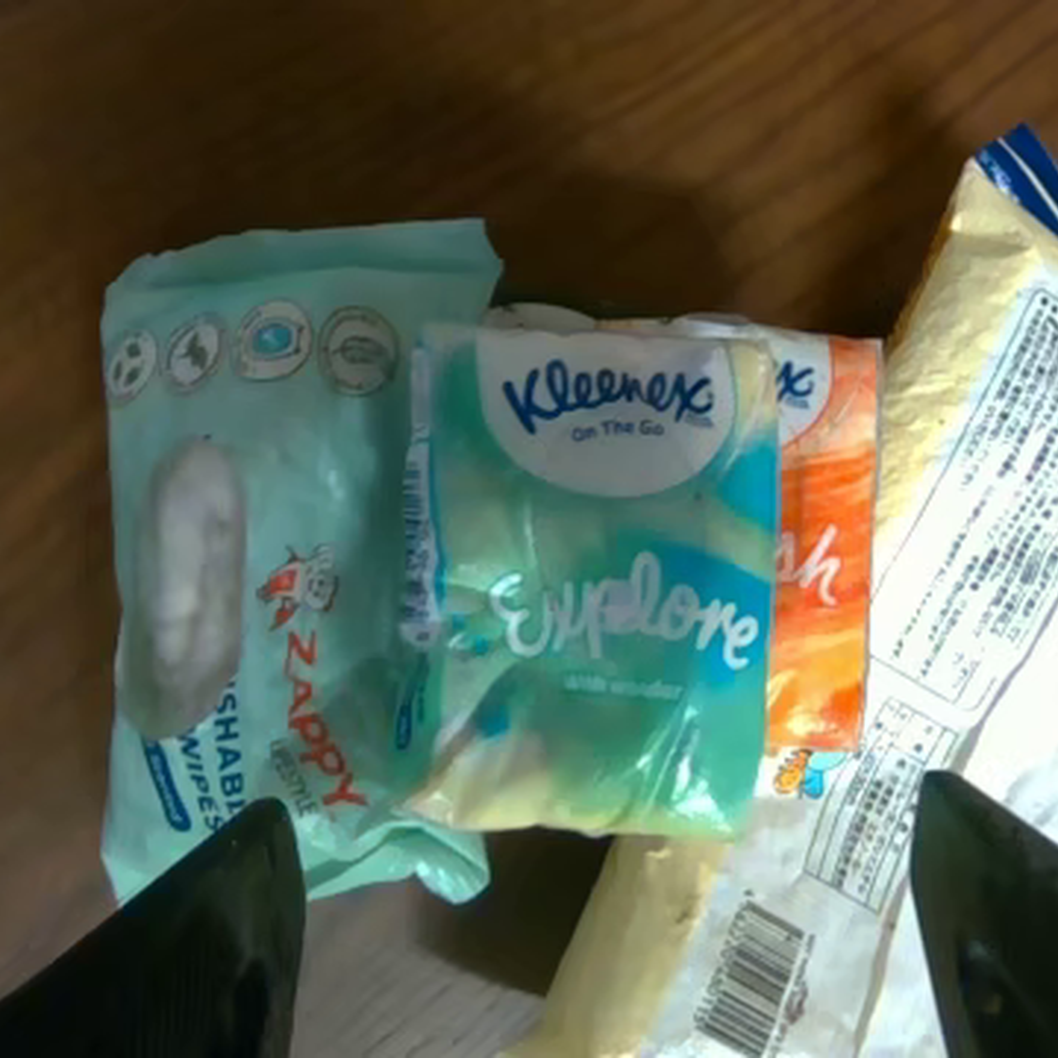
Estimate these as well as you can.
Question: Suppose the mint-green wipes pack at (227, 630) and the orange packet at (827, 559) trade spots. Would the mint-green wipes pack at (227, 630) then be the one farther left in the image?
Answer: no

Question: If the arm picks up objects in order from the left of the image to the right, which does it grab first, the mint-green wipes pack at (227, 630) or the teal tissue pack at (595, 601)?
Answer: the mint-green wipes pack

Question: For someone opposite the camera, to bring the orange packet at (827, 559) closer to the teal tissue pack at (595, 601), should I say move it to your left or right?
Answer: right

